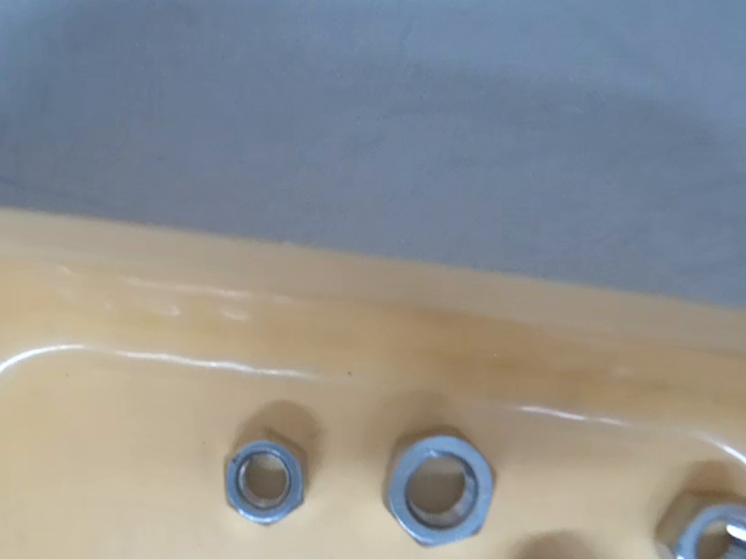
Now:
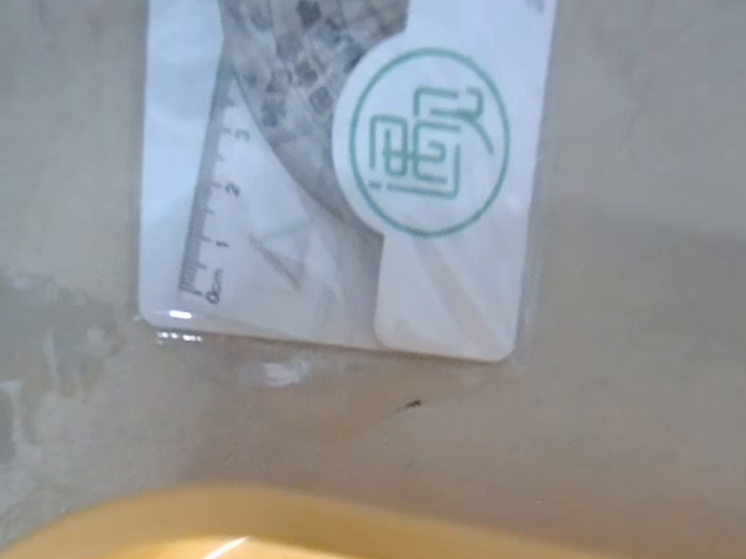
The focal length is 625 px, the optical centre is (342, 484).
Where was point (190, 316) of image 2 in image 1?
out of view
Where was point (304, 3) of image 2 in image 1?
out of view
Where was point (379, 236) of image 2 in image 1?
out of view
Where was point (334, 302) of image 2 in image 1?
out of view
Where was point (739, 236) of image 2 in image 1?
out of view
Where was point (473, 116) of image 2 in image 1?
out of view
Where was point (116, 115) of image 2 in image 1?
out of view
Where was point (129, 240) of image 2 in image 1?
out of view
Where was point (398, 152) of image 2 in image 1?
out of view
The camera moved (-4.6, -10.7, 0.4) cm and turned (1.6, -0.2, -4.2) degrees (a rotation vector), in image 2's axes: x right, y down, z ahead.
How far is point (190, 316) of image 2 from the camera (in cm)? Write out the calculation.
In image 1: out of view, so can't triangulate
Depth by eye ≈ 13.4 cm
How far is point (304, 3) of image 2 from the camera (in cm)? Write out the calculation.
In image 1: out of view, so can't triangulate
Depth by eye ≈ 12.0 cm
